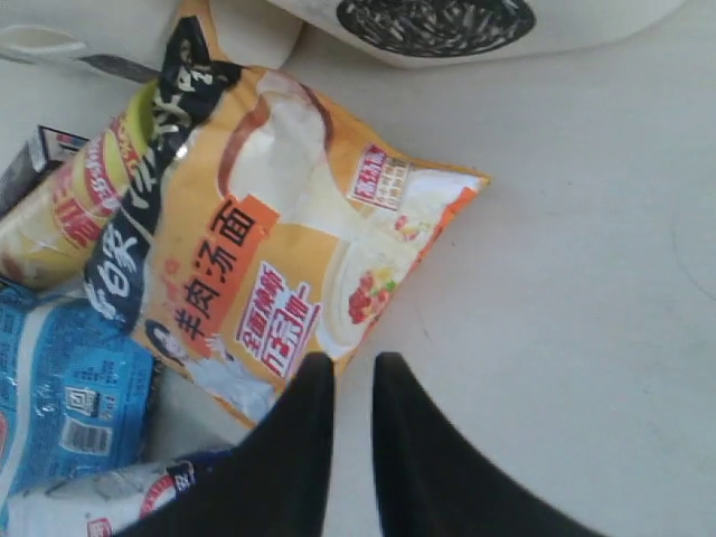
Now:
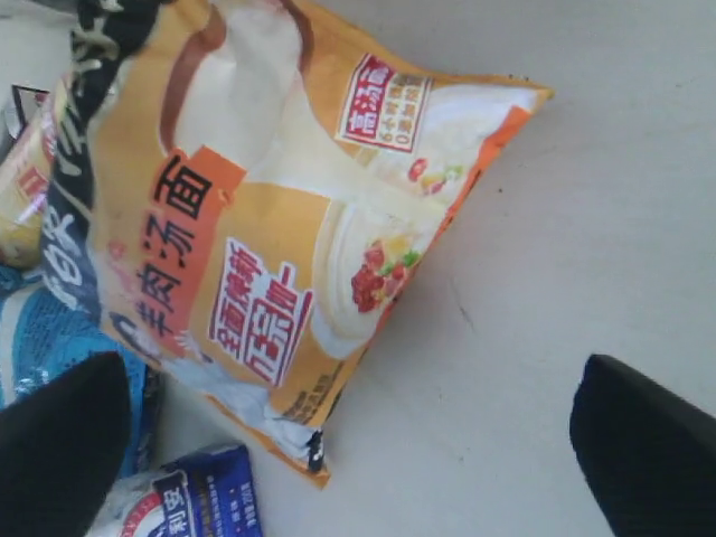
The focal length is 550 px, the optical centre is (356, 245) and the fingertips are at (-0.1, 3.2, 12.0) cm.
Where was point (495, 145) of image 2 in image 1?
[451, 212]
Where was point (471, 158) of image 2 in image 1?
[436, 219]
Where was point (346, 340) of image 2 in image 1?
[340, 345]
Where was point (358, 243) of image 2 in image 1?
[356, 271]
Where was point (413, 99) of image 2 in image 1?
[400, 176]
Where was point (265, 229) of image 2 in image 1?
[290, 257]
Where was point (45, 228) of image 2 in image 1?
[105, 248]
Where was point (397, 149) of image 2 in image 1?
[388, 208]
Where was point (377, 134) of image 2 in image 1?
[375, 197]
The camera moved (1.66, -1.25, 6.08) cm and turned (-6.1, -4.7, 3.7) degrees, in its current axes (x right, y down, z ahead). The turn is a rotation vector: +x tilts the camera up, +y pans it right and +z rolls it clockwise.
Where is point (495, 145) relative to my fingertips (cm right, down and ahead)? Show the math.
Same point in image 1: (451, 212)
Lens distortion: small
With the camera's turn undone = (451, 212) rotated by (6.1, 4.7, -3.7) degrees = (495, 144)
Disparity in y = 144 − 145 = -1 px, too small to triangulate
Estimated depth ≈ 14.0 cm
Right of the camera = (x − centre x) × depth ÷ focal length = (495 − 356) × 14.0 ÷ 550 = 3.5 cm
Down from the camera = (y − centre y) × depth ÷ focal length = (145 − 245) × 14.0 ÷ 550 = -2.5 cm
Offset = (right, down, depth) − fingertips = (3.5, -2.5, 14.0) − (-0.1, 3.2, 12.0) = (3.6, -5.7, 2.0) cm
If I closed now, would that point be between the fingertips? no
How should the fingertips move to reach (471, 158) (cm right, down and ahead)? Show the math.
Same point in image 1: (436, 219)
Lens distortion: small
With the camera's turn undone = (436, 219) rotated by (6.1, 4.7, -3.7) degrees = (480, 152)
Disparity in x = 480 − 471 = 9 px, too small to triangulate
Estimated depth ≈ 13.9 cm
Right of the camera = (x − centre x) × depth ÷ focal length = (471 − 356) × 13.9 ÷ 550 = 2.9 cm
Down from the camera = (y − centre y) × depth ÷ focal length = (158 − 245) × 13.9 ÷ 550 = -2.2 cm
Offset = (right, down, depth) − fingertips = (2.9, -2.2, 13.9) − (-0.1, 3.2, 12.0) = (3.0, -5.4, 1.9) cm
If I closed now, would that point be between the fingertips? no
